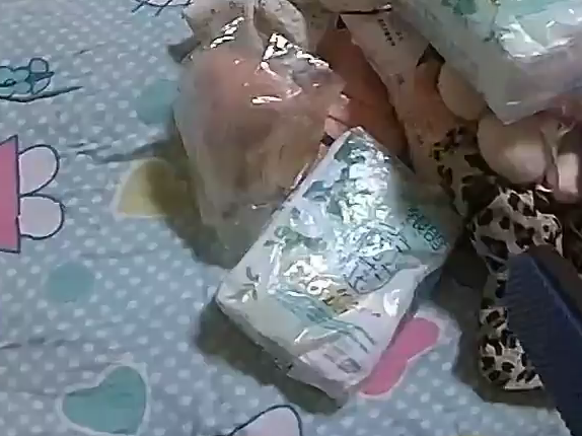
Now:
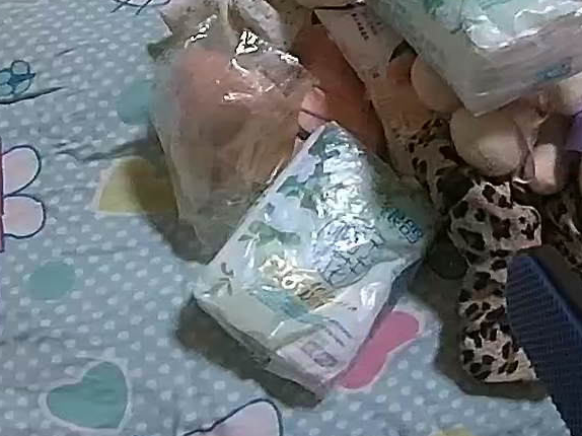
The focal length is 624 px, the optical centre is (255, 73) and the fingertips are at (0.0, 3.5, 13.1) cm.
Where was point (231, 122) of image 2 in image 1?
[259, 126]
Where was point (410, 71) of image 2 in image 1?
[437, 78]
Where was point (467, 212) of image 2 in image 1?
[492, 220]
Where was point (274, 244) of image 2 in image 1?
[299, 250]
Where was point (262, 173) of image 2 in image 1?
[287, 178]
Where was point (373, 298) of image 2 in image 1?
[396, 304]
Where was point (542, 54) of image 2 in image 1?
[572, 64]
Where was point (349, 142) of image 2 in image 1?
[374, 148]
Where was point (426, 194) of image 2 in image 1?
[450, 201]
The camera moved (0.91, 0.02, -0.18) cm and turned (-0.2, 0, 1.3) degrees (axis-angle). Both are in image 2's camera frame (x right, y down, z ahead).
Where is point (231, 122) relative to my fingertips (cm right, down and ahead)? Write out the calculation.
In image 1: (259, 126)
Lens distortion: small
With the camera's turn undone = (259, 126) rotated by (0.2, 0, -1.3) degrees = (260, 124)
Parallax in x = 260 - 231 = 29 px
Pixels from centre = 260 - 255 = 5 px
Depth = (focal length * move right - pixels from centre * move ahead) / parallax = (624 * 0.91 - 5 * (-0.18)) / 29 = (567.84 - (-0.9)) / 29 = 568.74 / 29 = 19.6 cm
Right of the camera = (x - centre x) * depth / focal length = (231 - 255) * 19.6 / 624 = -0.8 cm
Down from the camera = (y - centre y) * depth / focal length = (122 - 73) * 19.6 / 624 = 1.5 cm
From the fingertips = (right, down, depth) - fingertips = (-0.8, 1.5, 19.6) - (0.0, 3.5, 13.1) = (-0.8, -2.0, 6.5) cm
Would closing now pinch that exact spot? no
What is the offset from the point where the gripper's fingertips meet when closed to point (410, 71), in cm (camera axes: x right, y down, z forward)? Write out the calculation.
In image 1: (437, 78)
Lens distortion: too large to triangulate
Estimated depth: about 21.5 cm
Right of the camera = (x - centre x) * depth / focal length = (410 - 255) * 21.5 / 624 = 5.3 cm
Down from the camera = (y - centre y) * depth / focal length = (71 - 73) * 21.5 / 624 = -0.1 cm
From the fingertips = (right, down, depth) - fingertips = (5.3, -0.1, 21.5) - (0.0, 3.5, 13.1) = (5.3, -3.6, 8.4) cm
Would closing now pinch that exact spot? no
